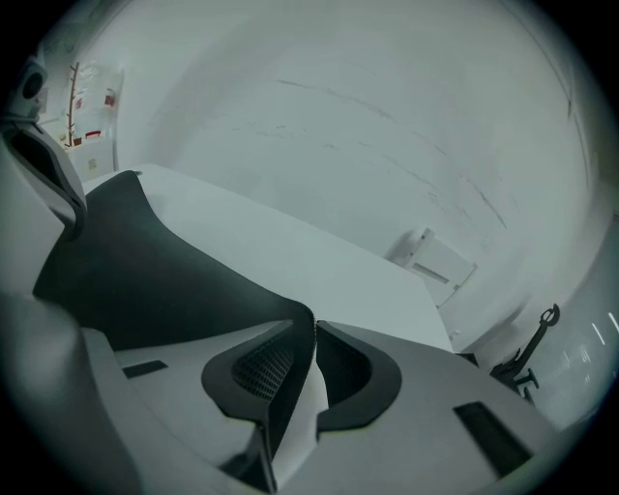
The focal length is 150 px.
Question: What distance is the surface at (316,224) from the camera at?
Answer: 455 mm.

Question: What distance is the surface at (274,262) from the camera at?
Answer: 177 mm.

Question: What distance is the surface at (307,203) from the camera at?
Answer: 424 mm.

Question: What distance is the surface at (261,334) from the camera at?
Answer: 78 mm.

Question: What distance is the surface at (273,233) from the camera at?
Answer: 224 mm.

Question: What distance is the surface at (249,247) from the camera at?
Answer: 182 mm.

